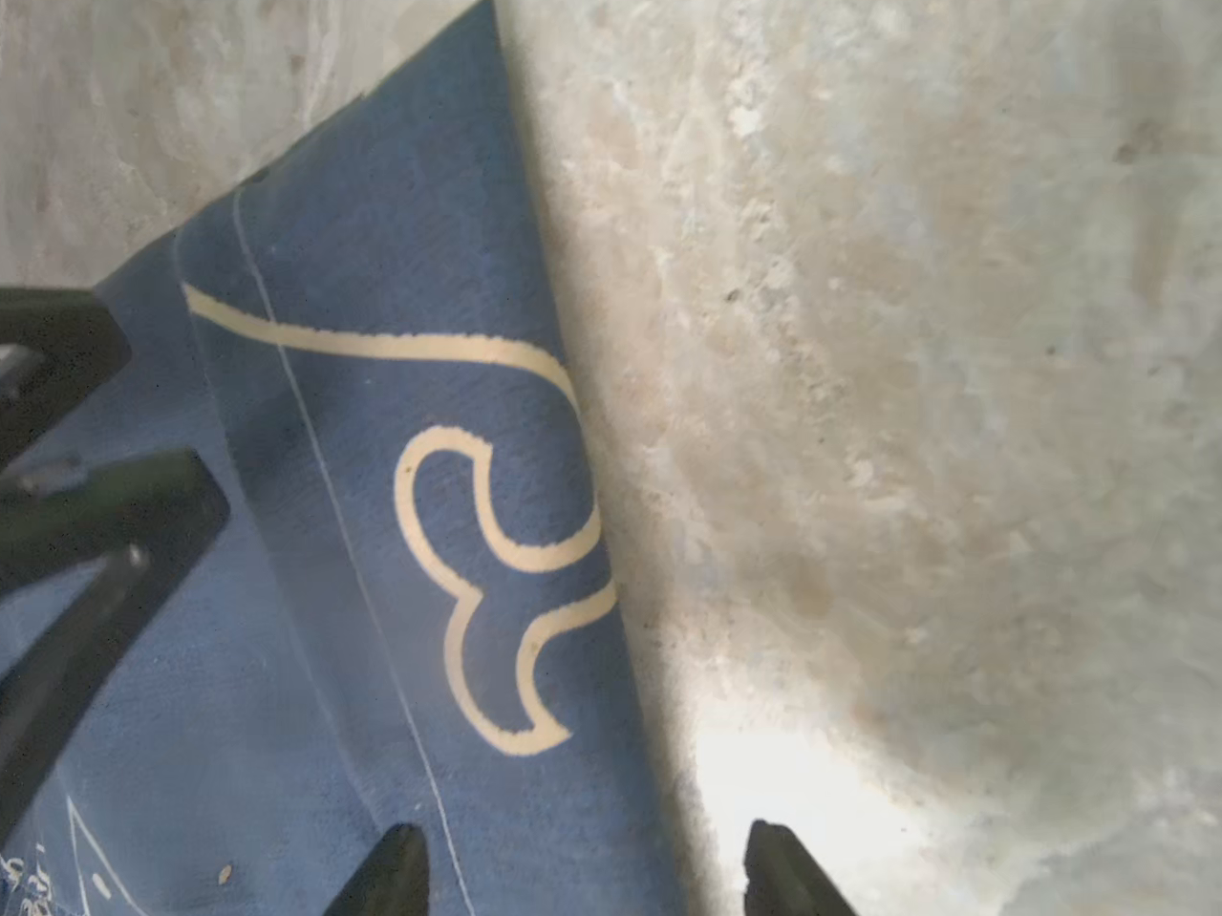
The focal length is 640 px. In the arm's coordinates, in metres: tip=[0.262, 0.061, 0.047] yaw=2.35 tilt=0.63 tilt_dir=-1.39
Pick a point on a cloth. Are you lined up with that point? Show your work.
Cloth: at (379, 669)
Going straight down, the gripper lands at: (697, 722)
Gap right in the picture ≈ -0.078 m
Gap up in the picture ≈ -0.003 m
Picture right, in the arm's axes = (cos(yaw), sin(yaw)) = (cos(2.35), sin(2.35)) = (-0.703, 0.711)
Picture up, in the arm's axes = (-sin(yaw), cos(yaw)) = (-0.711, -0.703)
Move = gap right × picture right + gap up × picture up = -0.078 × (-0.703, 0.711) + (-0.003) × (-0.711, -0.703) = (0.057, -0.053) m
New position = tip + move = (0.262, 0.061) + (0.057, -0.053) = (0.319, 0.008) m
Length of the move = √(0.057² + (-0.053)²) = 0.078 m
Lined up (within 0.02 m)? 0.078 ≥ 0.02, so no
